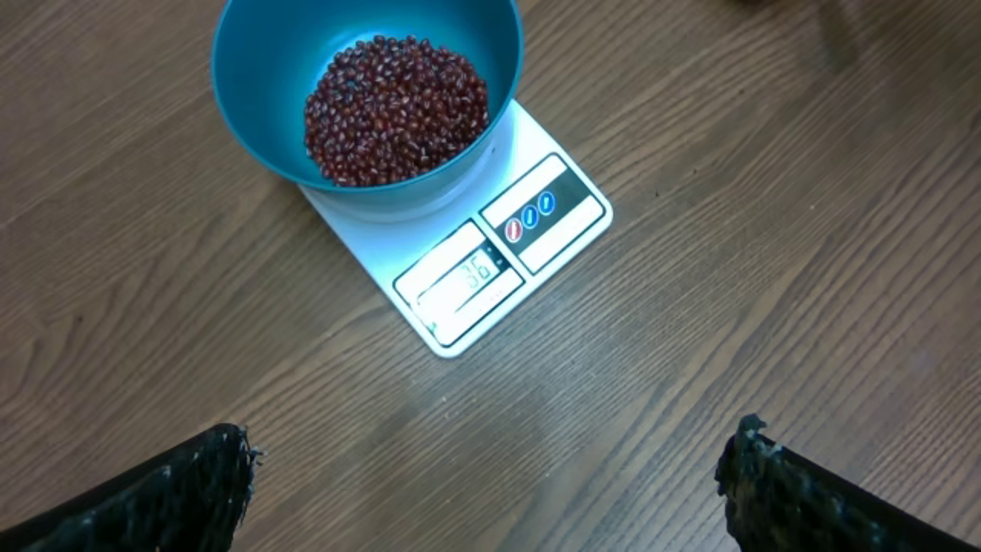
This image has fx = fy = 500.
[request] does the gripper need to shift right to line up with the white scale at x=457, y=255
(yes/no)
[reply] no
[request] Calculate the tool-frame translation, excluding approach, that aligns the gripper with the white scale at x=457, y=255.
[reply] left 23 millimeters and down 58 millimeters
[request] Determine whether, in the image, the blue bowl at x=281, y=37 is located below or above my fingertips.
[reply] above
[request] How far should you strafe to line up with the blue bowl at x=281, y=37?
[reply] left 131 millimeters
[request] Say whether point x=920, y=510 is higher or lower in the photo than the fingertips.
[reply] lower
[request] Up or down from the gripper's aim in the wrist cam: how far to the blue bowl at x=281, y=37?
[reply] up 71 millimeters
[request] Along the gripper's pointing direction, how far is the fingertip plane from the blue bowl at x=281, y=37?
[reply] ~269 millimeters
